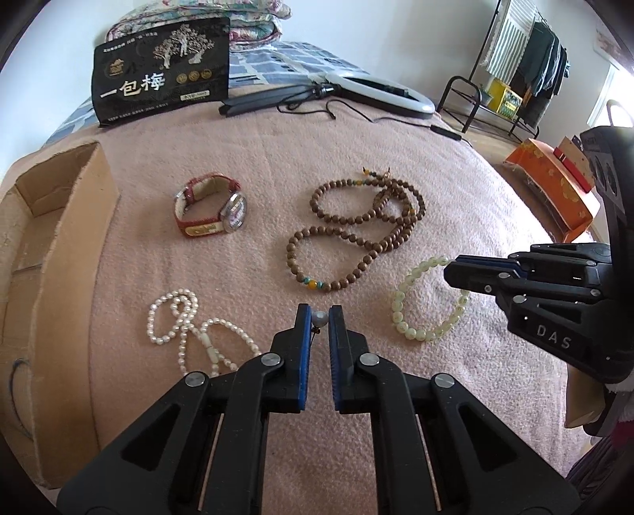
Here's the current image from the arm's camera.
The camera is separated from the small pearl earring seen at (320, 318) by 11.7 cm.
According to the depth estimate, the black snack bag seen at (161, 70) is 24.1 cm from the camera.
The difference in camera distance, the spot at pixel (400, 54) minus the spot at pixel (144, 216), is 111.5 cm.
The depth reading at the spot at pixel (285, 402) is 6.5 cm.
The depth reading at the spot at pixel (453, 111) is 164.6 cm.
